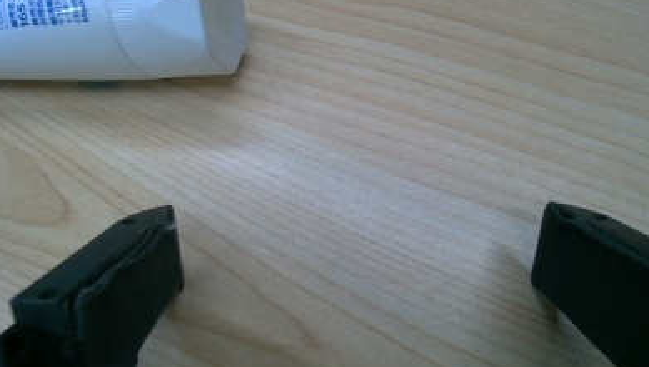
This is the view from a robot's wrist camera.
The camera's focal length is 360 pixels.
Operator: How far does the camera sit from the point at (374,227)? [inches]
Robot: 4.2
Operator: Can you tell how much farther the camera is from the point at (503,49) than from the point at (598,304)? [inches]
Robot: 2.8
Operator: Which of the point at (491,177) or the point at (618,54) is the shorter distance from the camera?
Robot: point at (491,177)
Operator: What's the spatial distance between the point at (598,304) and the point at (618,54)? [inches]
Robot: 4.6
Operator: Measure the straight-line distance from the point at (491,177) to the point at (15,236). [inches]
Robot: 5.7
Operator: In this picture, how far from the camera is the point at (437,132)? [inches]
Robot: 4.8
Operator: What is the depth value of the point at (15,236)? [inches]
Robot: 4.2
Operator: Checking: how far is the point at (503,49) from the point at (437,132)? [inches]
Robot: 2.0
